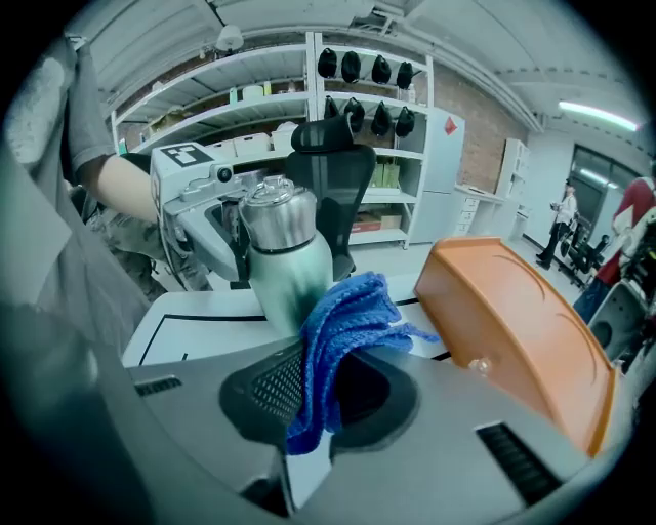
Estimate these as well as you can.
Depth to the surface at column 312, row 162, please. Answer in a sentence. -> The surface at column 312, row 162 lies at roughly 0.670 m from the camera.
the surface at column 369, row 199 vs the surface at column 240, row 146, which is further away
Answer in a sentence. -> Of the pair the surface at column 369, row 199 and the surface at column 240, row 146, the one farther out is the surface at column 369, row 199.
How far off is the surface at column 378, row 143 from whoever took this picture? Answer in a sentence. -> From the look of it, the surface at column 378, row 143 is 1.517 m from the camera.
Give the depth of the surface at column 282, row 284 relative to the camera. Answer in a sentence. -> The range from the camera to the surface at column 282, row 284 is 0.110 m.
